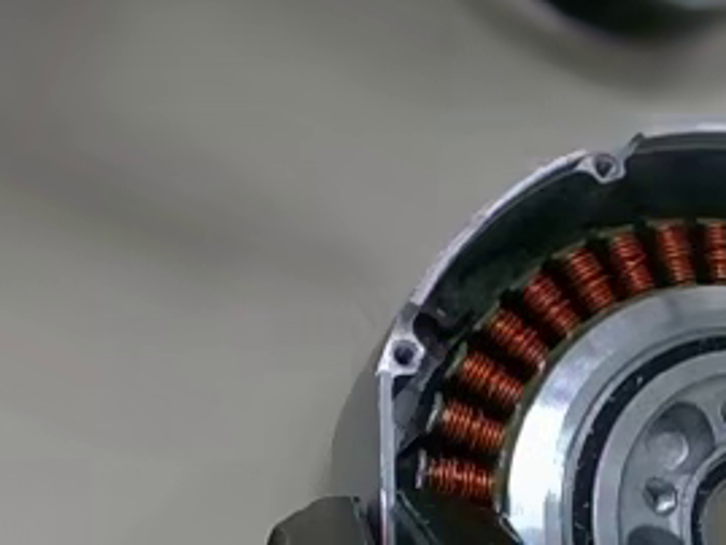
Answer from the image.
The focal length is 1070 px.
The range from the camera to the point at column 632, row 465 is 12 cm.
The estimated depth of the point at column 554, row 209 from the camera is 14 cm.
The distance of the point at column 662, row 20 from the point at column 195, row 438 is about 13 cm.
